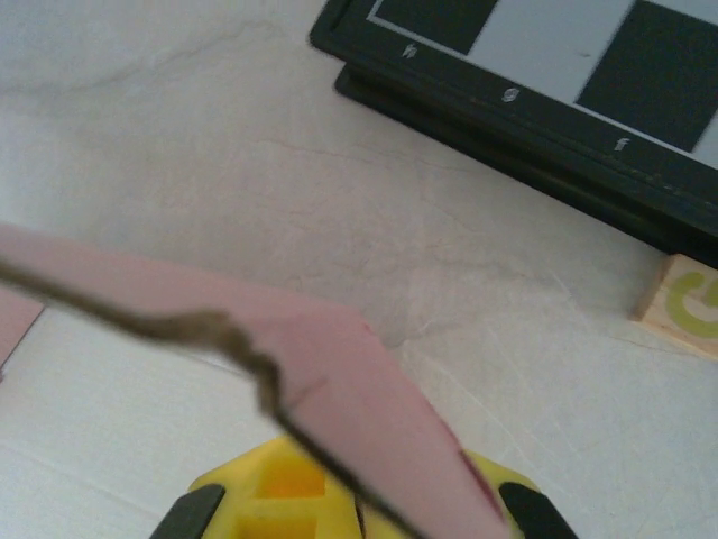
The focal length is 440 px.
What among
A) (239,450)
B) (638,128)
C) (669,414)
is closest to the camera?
(638,128)

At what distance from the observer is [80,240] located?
234 millimetres

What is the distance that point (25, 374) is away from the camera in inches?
9.30

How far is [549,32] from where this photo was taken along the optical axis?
15.0 centimetres

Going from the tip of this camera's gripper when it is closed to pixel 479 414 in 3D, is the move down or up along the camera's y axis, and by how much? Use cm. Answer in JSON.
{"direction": "down", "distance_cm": 2.6}

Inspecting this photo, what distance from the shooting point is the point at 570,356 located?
0.18m

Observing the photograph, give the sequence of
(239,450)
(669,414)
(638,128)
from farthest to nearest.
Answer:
(239,450)
(669,414)
(638,128)

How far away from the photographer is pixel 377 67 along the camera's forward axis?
162 millimetres

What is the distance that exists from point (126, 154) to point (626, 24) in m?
0.23

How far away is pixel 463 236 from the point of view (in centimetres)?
19.1

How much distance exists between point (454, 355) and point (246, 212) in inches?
4.65

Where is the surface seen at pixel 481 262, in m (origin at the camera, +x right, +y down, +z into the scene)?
(0.055, -0.004, 0.189)

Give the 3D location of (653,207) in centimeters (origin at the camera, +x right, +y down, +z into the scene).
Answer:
(9.6, -2.1, 14.0)

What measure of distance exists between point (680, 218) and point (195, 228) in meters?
0.20

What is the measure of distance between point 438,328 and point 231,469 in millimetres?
135

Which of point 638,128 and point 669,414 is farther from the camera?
point 669,414

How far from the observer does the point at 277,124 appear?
0.21m

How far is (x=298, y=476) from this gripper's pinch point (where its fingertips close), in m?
0.02

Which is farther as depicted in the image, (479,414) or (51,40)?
(51,40)

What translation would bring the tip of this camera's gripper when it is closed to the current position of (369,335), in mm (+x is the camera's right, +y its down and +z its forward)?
(6, -7, 104)

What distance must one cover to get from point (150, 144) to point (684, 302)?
24.9 cm

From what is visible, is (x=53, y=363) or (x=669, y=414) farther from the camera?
(x=53, y=363)

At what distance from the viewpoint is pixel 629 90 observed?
0.469 ft

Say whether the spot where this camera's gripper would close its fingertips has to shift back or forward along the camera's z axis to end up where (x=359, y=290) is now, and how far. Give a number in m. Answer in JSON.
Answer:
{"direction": "forward", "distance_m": 0.107}

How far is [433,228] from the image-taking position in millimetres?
194

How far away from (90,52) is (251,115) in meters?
0.11

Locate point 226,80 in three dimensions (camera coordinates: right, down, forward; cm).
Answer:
(-6.4, -9.6, 22.1)
